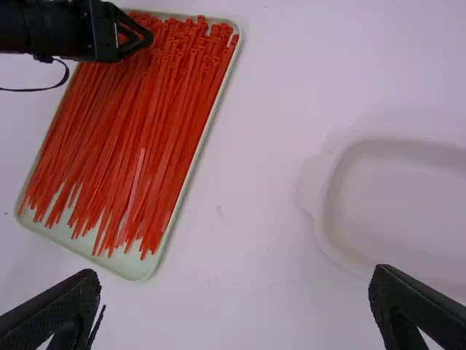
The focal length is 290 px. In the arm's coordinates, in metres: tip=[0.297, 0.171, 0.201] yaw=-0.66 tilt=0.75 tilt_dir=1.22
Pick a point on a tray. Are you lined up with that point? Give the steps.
Tray: pixel (128, 266)
Where the gripper would land if lowered vertically: (296, 262)
Gap right in the image ≈ -0.213 m
Gap up in the image ≈ -0.007 m
Image right, in the arm's axes = (cos(yaw), sin(yaw)) = (cos(-0.66), sin(-0.66)) = (0.790, -0.613)
Image up, in the arm's axes = (-sin(yaw), cos(yaw)) = (0.613, 0.790)
Move = gap right * image right + gap up * image up = -0.213 * (0.790, -0.613) + (-0.007) * (0.613, 0.790) = (-0.173, 0.125) m
Goal = tip + move = (0.297, 0.171) + (-0.173, 0.125) = (0.124, 0.296) m
Length of the move = sqrt((-0.173)^2 + 0.125^2) = 0.213 m
Lined up (within 0.02 m)? 0.213 >= 0.02, so no
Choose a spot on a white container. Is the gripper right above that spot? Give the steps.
White container: pixel (382, 195)
Where the gripper would land if lowered vertically: (296, 262)
Gap right in the image ≈ 0.096 m
Gap up in the image ≈ 0.068 m
Image right, in the arm's axes = (cos(yaw), sin(yaw)) = (cos(-0.66), sin(-0.66)) = (0.790, -0.613)
Image up, in the arm's axes = (-sin(yaw), cos(yaw)) = (0.613, 0.790)
Move = gap right * image right + gap up * image up = 0.096 * (0.790, -0.613) + 0.068 * (0.613, 0.790) = (0.118, -0.005) m
Goal = tip + move = (0.297, 0.171) + (0.118, -0.005) = (0.415, 0.166) m
Length of the move = sqrt(0.118^2 + (-0.005)^2) = 0.118 m
Lined up (within 0.02 m)? 0.118 >= 0.02, so no
